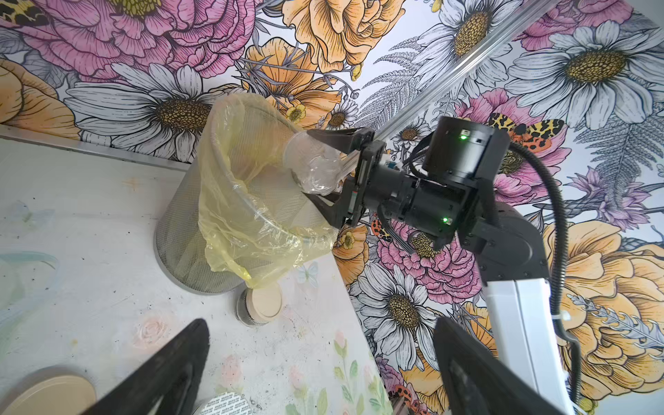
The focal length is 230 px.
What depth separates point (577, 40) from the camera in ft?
1.89

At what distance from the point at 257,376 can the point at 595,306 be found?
2.417 feet

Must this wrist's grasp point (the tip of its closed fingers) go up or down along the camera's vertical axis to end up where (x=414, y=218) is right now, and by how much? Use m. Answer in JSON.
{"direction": "up", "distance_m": 0.030}

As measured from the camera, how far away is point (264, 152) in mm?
483

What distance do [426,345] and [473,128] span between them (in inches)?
26.88

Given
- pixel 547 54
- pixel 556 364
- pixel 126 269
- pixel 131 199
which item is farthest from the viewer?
pixel 547 54

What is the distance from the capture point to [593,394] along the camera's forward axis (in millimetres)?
505

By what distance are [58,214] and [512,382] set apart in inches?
21.60

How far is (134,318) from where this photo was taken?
360 millimetres

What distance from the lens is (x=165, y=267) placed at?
1.350 ft

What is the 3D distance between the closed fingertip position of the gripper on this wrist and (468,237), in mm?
225

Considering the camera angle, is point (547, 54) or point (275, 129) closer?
point (275, 129)

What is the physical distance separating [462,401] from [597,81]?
0.83m

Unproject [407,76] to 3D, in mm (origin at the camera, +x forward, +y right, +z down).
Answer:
(679, 240, -340)

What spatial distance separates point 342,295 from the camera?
2.500 feet

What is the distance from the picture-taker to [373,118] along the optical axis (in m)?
0.77

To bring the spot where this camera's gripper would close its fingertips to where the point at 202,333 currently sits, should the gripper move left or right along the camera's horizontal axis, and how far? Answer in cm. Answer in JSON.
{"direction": "left", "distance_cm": 4.8}

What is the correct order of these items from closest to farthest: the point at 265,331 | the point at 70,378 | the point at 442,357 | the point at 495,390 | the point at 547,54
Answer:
the point at 495,390 → the point at 442,357 → the point at 70,378 → the point at 265,331 → the point at 547,54

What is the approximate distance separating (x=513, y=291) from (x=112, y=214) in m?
0.60

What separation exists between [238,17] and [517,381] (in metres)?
0.51

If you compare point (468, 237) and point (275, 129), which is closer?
point (468, 237)

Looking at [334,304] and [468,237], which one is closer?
[468,237]

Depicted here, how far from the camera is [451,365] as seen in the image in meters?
0.09

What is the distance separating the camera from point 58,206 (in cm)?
36.3

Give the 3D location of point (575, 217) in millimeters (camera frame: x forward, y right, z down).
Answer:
(545, 590, 37)

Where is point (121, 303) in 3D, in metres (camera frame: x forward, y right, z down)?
(0.358, -0.313, 0.148)

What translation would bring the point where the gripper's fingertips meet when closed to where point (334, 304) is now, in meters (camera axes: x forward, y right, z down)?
(0.619, 0.029, 0.247)
